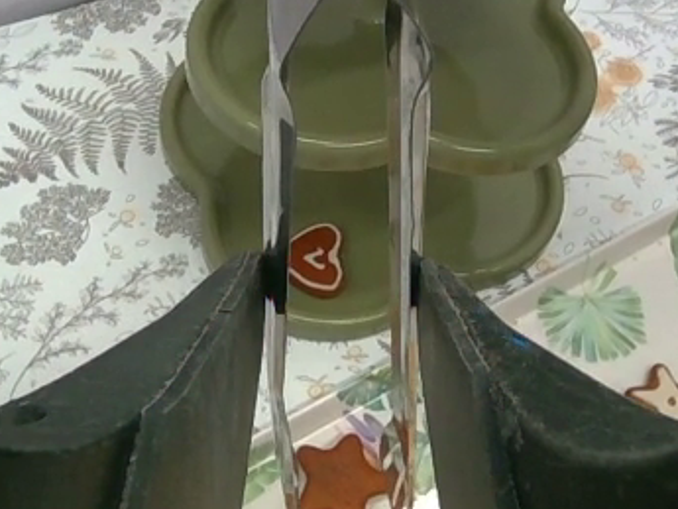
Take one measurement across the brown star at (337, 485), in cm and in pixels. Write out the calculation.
Real size ≈ 4.4 cm
Opposite edges: (304, 488), (386, 483)
Size in pixels = √((386 - 304)² + (488 - 483)²) = 82 px
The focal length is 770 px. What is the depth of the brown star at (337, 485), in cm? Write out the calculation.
Depth = focal length · real size / size in pixels = 770 · 4.4 / 82 = 41.3 cm
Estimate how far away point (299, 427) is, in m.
0.426
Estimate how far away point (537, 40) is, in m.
0.429
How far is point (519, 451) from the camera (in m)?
0.066
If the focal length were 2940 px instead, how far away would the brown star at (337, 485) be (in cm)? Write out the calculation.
Depth = focal length · real size / size in pixels = 2940 · 4.4 / 82 = 157.8 cm
